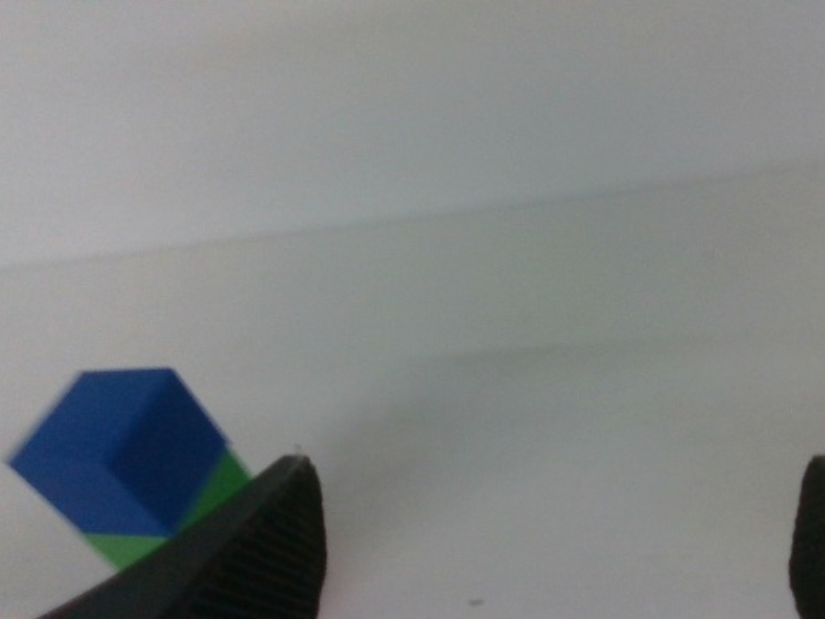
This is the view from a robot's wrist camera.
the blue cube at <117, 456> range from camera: 0.291 m
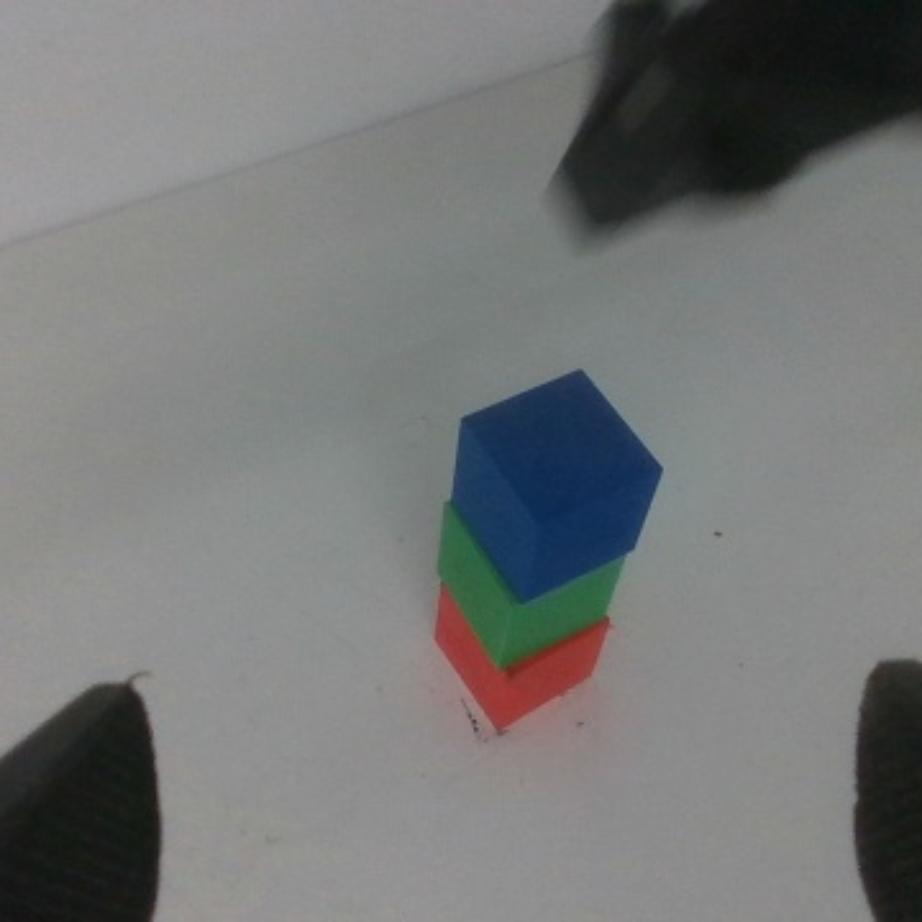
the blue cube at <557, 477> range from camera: 0.378 m
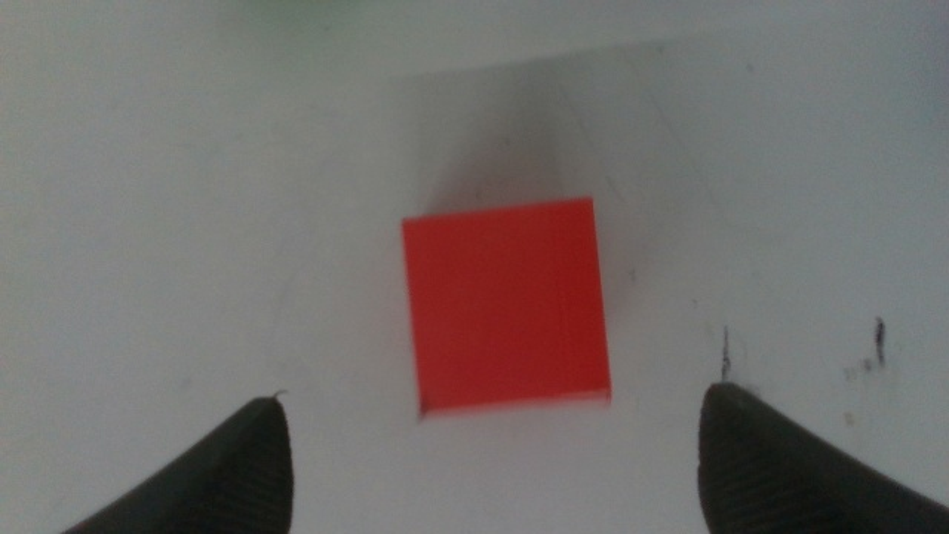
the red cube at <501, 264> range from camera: 0.178 m
